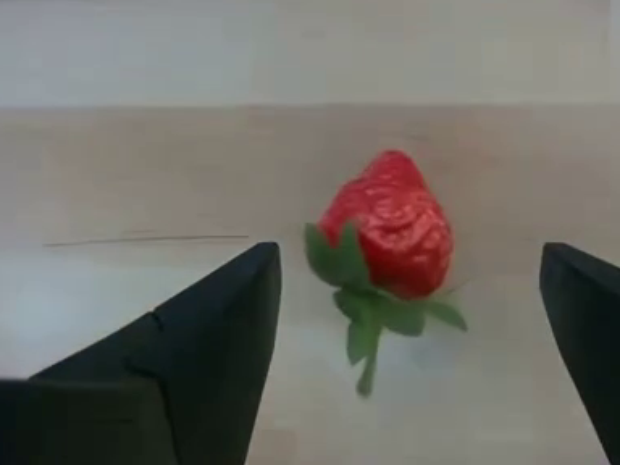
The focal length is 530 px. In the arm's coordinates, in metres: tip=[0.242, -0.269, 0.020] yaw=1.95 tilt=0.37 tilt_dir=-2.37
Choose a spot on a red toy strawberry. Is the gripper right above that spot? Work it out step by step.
Red toy strawberry: pixel (380, 241)
Going straight down, the gripper lands at: (429, 262)
Offset right in the image ≈ -0.010 m
Offset up in the image ≈ 0.004 m
Image right, in the arm's axes = (cos(yaw), sin(yaw)) = (cos(1.95), sin(1.95)) = (-0.370, 0.929)
Image up, in the arm's axes = (-sin(yaw), cos(yaw)) = (-0.929, -0.370)
Move = offset right × image right + offset up × image up = -0.010 × (-0.370, 0.929) + 0.004 × (-0.929, -0.370) = (0.000, -0.011) m
Goal = tip + move = (0.242, -0.269) + (0.000, -0.011) = (0.242, -0.280) m
Length of the move = √(0.000² + (-0.011)²) = 0.011 m
Lined up (within 0.02 m)? 0.011 < 0.02, so yes
